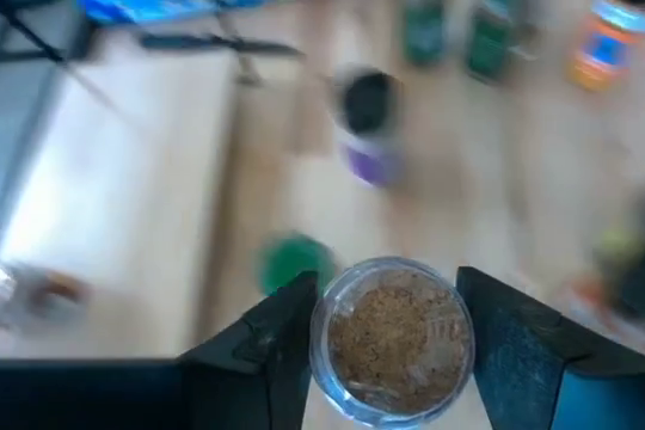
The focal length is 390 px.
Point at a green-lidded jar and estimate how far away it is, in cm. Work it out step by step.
Pixel: (416, 25)
Edge pixels: (403, 32), (443, 32)
Size in the image = 443 - 403 = 40 px
True size ~ 3.9 cm
Depth = focal length * true size / size in the image = 390 * 3.9 / 40 = 38.0 cm
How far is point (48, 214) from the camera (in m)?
0.347
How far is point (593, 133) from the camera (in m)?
0.347
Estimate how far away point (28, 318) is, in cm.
29.5
